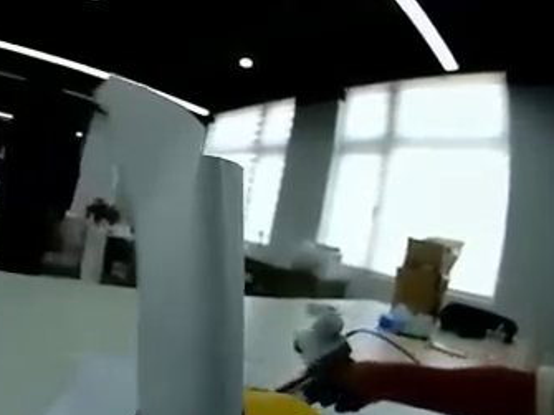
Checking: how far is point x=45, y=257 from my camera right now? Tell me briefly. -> Around 2.07 m.
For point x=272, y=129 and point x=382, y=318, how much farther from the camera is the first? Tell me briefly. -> My estimate is 2.76 m.
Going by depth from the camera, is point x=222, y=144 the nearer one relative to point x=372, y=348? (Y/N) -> N
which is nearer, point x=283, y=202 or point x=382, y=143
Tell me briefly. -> Closer: point x=382, y=143
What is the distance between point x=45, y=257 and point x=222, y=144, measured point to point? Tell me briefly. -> Best guess: 3.23 m.
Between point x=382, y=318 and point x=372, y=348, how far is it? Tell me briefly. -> Just about 0.43 m.
